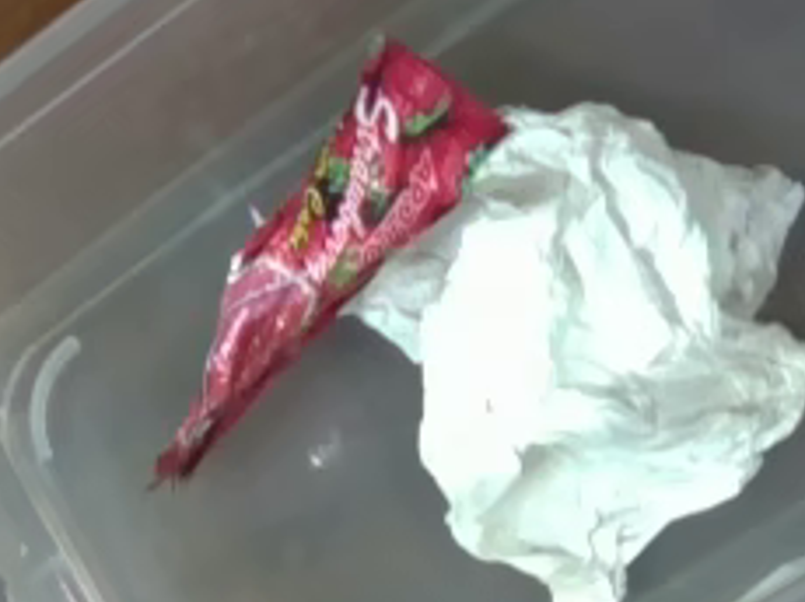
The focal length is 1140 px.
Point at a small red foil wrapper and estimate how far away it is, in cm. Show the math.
Pixel: (383, 183)
Edges: (171, 477), (450, 78)
Apparent span = √((450 - 171)² + (477 - 78)²) = 487 px
True span ≈ 13.3 cm
Distance from the camera = focal length × true span / apparent span = 1140 × 13.3 / 487 = 31.1 cm
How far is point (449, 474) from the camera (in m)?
0.295
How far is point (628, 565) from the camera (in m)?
0.306
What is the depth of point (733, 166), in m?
0.313
